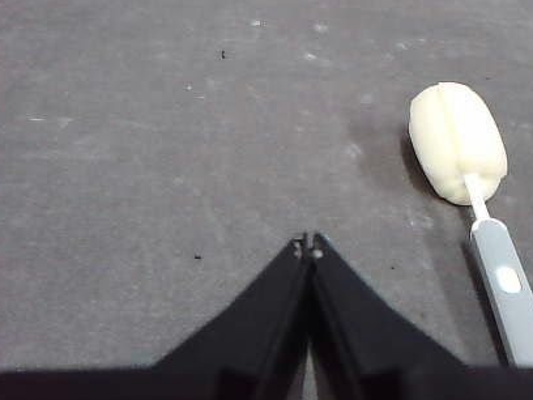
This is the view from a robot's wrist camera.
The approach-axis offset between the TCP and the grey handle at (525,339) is 9.3 cm.
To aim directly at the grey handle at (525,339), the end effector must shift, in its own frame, down.
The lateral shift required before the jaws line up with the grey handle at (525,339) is 9.3 cm to the right.
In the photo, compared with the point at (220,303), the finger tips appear higher.
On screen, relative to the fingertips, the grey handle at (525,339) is lower.
